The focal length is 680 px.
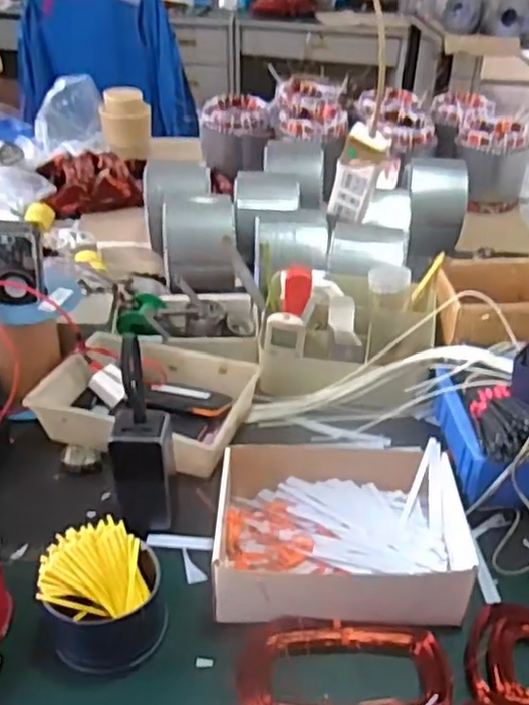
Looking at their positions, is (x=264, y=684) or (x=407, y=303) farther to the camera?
(x=407, y=303)

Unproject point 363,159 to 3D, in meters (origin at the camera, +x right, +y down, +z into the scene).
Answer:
(0.142, -0.269, 0.992)

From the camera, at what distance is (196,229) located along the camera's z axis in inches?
43.54

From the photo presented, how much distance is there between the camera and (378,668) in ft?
1.93

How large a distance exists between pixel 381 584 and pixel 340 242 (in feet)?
1.78

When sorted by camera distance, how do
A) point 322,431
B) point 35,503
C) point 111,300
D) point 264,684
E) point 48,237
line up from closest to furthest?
1. point 264,684
2. point 35,503
3. point 322,431
4. point 111,300
5. point 48,237

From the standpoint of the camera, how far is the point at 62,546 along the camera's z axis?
607 millimetres

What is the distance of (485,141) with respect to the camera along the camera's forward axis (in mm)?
1451

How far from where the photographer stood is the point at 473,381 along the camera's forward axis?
0.82 metres

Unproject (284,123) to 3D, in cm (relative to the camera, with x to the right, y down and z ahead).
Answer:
(4.5, -47.3, 148.9)

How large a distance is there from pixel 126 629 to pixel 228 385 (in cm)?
37.0

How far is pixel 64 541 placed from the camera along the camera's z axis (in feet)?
2.00

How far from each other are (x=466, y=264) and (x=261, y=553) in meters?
0.53

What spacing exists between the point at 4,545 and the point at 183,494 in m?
0.19

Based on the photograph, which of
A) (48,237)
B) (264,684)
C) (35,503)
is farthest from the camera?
(48,237)

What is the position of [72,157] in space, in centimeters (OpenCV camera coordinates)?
(-39.6, -40.1, 151.4)

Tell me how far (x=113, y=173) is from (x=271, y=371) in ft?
2.53

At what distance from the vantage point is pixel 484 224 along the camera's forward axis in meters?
1.52

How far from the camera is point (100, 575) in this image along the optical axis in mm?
608

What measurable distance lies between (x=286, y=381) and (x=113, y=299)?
317mm

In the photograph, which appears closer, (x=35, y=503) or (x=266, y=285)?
(x=35, y=503)

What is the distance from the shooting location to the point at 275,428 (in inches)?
35.30

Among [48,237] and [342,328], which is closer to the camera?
[342,328]
